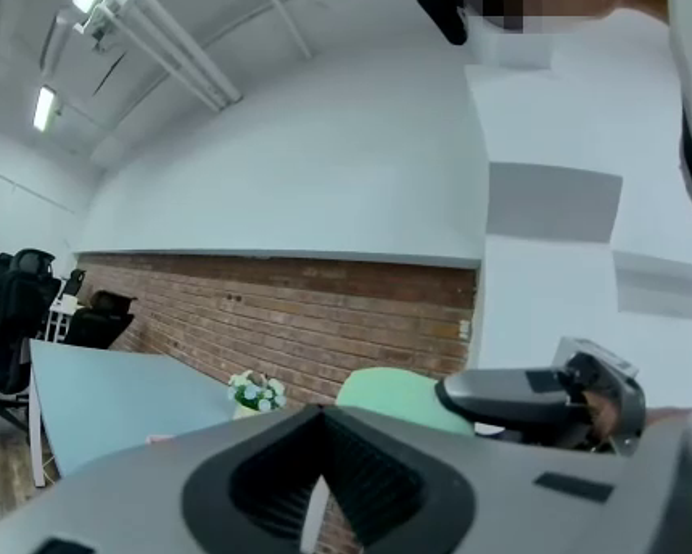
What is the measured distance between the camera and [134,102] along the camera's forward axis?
70.94 inches

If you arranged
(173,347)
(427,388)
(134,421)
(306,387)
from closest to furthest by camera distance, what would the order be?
(427,388) → (134,421) → (306,387) → (173,347)

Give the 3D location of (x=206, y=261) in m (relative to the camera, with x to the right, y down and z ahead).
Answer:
(-0.848, -0.099, 1.344)

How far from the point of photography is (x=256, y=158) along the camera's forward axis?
1250 millimetres

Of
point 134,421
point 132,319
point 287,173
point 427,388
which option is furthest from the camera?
point 132,319

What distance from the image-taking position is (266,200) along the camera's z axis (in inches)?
43.66

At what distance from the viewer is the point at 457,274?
855mm

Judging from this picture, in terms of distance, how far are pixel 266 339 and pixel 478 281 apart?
0.89 m

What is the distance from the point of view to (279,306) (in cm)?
106.8

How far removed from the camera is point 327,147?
3.545 feet

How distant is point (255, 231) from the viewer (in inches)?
42.26

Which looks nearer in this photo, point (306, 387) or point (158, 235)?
point (306, 387)

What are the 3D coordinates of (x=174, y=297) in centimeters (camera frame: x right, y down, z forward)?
(-112.4, 12.7, 137.2)

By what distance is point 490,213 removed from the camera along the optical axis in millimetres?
649

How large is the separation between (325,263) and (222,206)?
2.301 feet

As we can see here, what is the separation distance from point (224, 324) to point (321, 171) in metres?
0.90

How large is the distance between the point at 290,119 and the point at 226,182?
530mm

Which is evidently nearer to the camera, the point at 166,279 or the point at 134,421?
the point at 134,421

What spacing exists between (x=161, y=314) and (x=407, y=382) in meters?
1.80

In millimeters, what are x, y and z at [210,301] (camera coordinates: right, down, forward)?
(-762, 138, 1236)

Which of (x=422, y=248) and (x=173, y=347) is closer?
(x=422, y=248)

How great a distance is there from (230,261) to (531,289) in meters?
1.34

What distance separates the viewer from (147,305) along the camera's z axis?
4.850 ft
